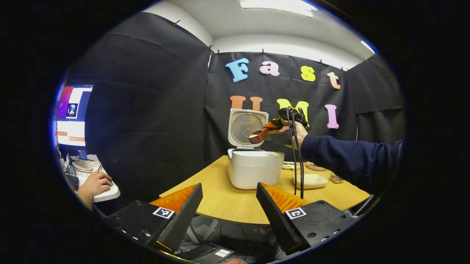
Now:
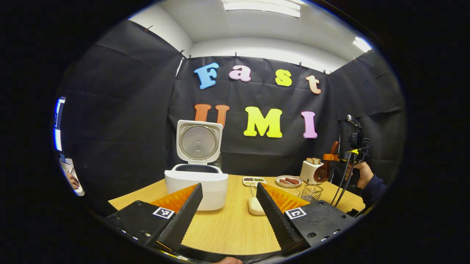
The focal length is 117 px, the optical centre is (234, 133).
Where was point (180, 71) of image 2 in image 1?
[211, 65]
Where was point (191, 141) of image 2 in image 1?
[241, 127]
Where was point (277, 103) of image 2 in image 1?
[304, 96]
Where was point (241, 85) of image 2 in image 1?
[272, 79]
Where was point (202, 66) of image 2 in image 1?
[232, 60]
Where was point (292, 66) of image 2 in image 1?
[314, 63]
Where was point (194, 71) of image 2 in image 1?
[225, 65]
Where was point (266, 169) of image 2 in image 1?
[296, 156]
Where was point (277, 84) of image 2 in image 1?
[303, 79]
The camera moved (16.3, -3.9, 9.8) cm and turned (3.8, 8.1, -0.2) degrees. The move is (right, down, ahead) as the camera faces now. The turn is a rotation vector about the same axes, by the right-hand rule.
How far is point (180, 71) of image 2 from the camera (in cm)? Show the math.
In image 1: (211, 65)
Lens distortion: too large to triangulate
Depth ≈ 97.2 cm
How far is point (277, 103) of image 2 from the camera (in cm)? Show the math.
In image 1: (304, 96)
Lens distortion: too large to triangulate
Depth ≈ 96.5 cm
